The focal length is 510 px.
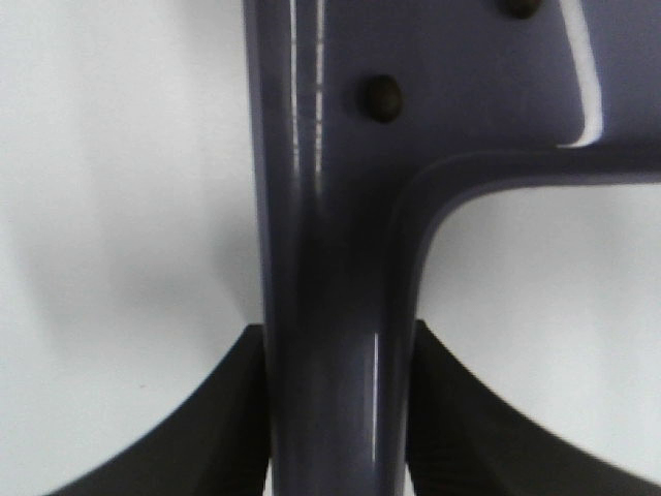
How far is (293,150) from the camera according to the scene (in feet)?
0.376

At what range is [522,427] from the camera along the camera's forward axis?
0.075m

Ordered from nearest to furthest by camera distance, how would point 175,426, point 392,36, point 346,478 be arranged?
point 175,426, point 392,36, point 346,478

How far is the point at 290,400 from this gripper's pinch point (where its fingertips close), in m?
0.017

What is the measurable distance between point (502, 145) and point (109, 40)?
0.296 feet

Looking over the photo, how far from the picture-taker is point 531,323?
138 millimetres

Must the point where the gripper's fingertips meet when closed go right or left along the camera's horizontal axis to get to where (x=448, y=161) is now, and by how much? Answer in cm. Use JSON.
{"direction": "right", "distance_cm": 2.8}

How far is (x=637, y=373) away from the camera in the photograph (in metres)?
0.143

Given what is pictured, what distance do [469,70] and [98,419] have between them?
134 mm

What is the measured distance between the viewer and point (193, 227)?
12.8 centimetres

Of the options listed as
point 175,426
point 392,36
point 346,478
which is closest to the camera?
point 175,426

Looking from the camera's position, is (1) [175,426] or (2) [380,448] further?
(2) [380,448]

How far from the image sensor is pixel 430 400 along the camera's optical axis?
0.091 meters

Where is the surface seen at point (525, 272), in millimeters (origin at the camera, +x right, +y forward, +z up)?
(51, 132, -12)

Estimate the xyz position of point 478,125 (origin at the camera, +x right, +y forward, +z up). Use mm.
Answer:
(34, 116, 23)

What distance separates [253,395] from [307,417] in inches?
1.49

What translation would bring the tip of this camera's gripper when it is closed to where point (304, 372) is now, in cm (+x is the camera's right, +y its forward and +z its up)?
(-0.6, 0.6, -0.5)

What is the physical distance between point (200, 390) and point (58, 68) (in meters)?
0.078

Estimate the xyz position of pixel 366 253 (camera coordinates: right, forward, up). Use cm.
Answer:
(0.9, 12.1, -0.7)

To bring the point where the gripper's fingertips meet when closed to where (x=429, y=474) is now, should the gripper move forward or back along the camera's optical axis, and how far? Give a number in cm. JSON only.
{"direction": "back", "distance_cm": 2.6}

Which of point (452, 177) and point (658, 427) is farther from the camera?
point (658, 427)

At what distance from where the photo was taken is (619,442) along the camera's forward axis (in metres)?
0.152

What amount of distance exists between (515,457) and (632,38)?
0.304ft

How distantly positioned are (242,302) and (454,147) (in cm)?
6.7

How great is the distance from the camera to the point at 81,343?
5.47 inches

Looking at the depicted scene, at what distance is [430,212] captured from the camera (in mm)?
123

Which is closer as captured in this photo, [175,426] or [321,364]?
[175,426]
